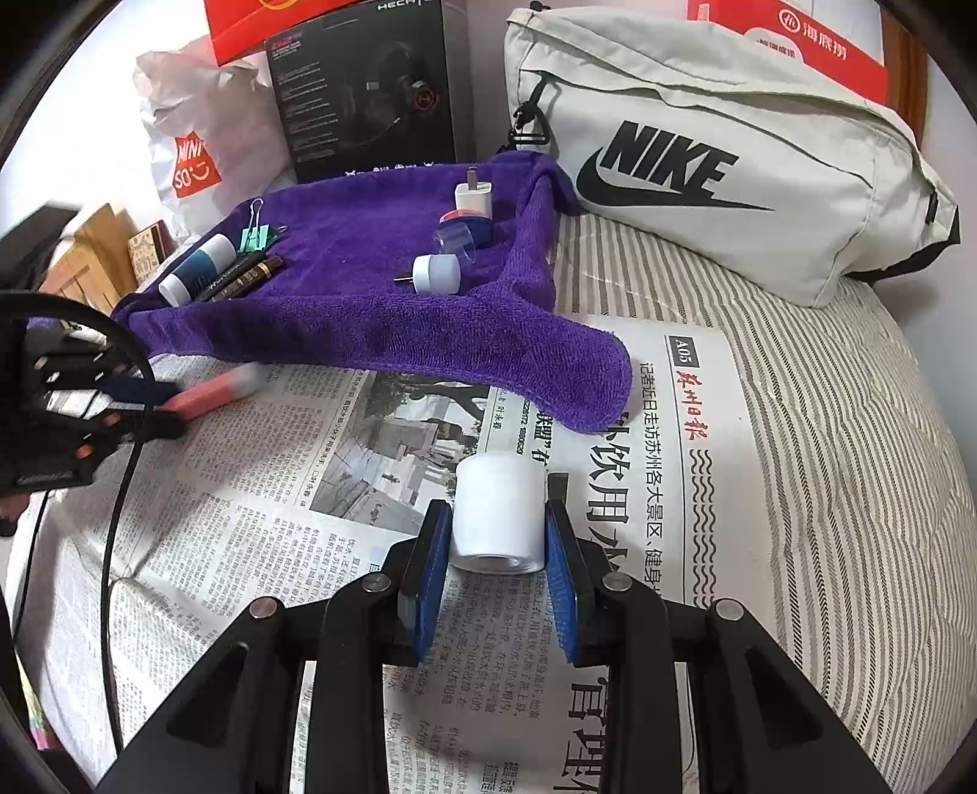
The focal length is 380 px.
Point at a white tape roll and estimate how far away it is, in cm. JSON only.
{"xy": [501, 513], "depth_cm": 10.2}
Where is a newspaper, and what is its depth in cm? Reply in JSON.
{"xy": [245, 538], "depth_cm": 12.2}
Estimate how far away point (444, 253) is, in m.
0.199
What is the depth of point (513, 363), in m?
0.145
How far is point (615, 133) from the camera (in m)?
0.193
